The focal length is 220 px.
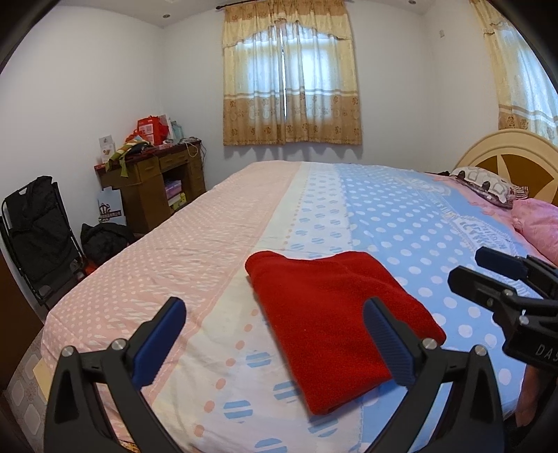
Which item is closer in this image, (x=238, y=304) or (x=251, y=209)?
(x=238, y=304)

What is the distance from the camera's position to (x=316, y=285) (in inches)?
9.55

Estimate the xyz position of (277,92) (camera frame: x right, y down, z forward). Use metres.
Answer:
(0.052, -1.520, 1.859)

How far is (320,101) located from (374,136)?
2.238 feet

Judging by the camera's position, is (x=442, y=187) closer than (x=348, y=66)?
Yes

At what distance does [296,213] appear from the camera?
62.2cm

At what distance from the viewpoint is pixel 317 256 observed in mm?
422

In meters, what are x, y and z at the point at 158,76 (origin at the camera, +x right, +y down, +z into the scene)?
(-1.456, -2.056, 1.847)

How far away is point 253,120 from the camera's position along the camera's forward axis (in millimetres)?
2044

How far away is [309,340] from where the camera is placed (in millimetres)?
178

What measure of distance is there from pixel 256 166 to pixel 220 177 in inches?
49.38

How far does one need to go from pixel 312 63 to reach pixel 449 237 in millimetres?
2184

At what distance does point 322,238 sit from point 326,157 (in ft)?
6.36

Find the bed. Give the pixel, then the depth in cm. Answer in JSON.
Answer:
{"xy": [196, 251], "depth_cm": 45.7}

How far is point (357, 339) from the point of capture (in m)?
0.16

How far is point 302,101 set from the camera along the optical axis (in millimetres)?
1857

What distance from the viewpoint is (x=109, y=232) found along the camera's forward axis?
4.467 feet

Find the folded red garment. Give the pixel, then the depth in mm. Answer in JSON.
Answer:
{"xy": [334, 321], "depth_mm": 185}

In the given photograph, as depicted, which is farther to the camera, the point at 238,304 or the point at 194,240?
the point at 194,240
